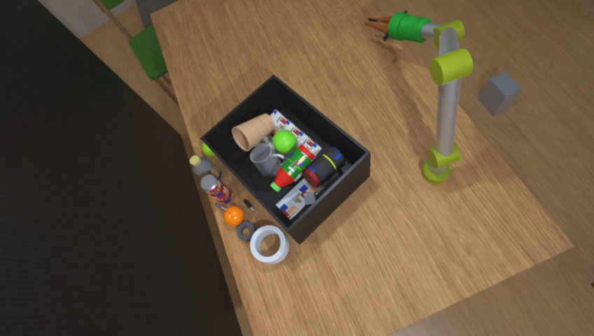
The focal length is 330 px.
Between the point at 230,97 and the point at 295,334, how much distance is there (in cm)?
83.5

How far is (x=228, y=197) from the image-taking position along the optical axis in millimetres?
1047

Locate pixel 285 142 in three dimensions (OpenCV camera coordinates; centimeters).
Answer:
(-3.3, -7.2, 93.7)

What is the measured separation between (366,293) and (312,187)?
323 millimetres

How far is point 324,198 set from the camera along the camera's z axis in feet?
2.79

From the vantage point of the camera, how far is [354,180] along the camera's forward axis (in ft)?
3.06

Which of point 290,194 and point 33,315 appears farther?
point 290,194

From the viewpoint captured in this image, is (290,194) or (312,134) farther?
(312,134)

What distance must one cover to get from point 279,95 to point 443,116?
1.791ft

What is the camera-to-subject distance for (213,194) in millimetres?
986

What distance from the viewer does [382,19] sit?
1.04 meters

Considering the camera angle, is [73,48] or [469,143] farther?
[73,48]

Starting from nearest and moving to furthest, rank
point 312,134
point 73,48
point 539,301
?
point 312,134 → point 73,48 → point 539,301

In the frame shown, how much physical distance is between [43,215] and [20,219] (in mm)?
71

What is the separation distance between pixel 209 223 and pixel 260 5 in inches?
49.61

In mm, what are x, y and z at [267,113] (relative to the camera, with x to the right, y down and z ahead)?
(-99, -187, 1127)

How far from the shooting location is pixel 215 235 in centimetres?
198.2

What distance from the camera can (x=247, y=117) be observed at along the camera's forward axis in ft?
3.50

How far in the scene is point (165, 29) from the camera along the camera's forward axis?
1464 mm

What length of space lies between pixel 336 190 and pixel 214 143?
0.42 m

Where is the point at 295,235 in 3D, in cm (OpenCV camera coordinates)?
(-0.3, 18.2, 88.9)

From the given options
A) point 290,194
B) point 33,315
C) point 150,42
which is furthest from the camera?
point 150,42

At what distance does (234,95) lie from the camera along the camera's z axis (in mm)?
1244
